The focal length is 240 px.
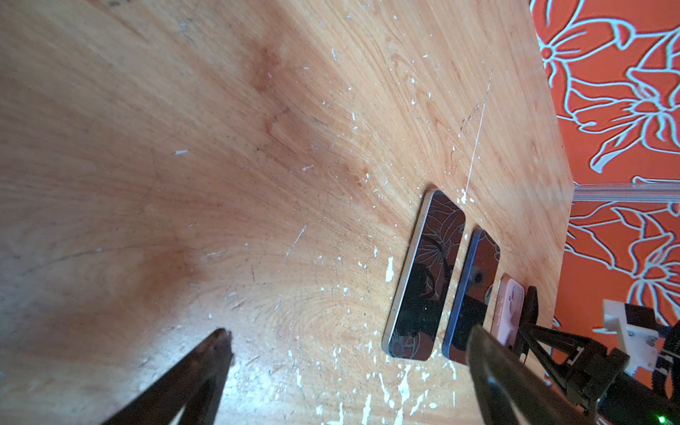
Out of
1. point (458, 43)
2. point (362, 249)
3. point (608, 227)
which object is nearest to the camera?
point (362, 249)

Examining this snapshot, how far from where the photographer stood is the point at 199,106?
0.115 m

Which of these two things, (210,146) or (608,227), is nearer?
(210,146)

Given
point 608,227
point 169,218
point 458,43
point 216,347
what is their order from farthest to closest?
point 608,227 > point 458,43 > point 169,218 > point 216,347

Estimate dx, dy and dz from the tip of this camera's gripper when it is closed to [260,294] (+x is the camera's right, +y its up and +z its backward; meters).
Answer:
(-0.048, 0.003, -0.041)

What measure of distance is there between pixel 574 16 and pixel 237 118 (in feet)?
1.938

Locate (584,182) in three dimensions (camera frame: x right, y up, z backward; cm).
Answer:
(69.9, 6.1, -69.3)

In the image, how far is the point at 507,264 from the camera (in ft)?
1.228

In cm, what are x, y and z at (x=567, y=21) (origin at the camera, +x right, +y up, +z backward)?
(39.0, 30.1, -41.4)

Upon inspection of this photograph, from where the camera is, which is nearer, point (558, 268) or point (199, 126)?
point (199, 126)

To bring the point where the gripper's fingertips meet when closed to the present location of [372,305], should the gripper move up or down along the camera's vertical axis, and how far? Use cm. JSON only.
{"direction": "down", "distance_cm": 2.5}

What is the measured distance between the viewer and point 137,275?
0.338 feet

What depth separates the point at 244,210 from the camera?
0.130 metres

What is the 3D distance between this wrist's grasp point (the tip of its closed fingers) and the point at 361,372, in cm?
11.7

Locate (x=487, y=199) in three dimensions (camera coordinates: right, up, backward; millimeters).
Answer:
(194, 8, -322)

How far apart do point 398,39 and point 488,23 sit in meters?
0.195

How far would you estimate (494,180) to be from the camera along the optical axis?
0.334m

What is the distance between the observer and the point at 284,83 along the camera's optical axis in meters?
0.141

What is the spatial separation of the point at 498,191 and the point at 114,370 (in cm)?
41.1

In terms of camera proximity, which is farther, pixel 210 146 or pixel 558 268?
pixel 558 268

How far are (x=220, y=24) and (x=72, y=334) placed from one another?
14.1cm

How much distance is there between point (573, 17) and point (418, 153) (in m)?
0.453

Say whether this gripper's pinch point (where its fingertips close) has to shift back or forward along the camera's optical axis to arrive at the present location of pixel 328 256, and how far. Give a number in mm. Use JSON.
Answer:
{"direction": "forward", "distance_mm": 69}

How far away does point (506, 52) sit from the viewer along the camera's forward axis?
345mm

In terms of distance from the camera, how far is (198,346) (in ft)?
0.256

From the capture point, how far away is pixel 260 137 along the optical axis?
13.4 cm

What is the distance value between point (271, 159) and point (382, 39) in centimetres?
13.3
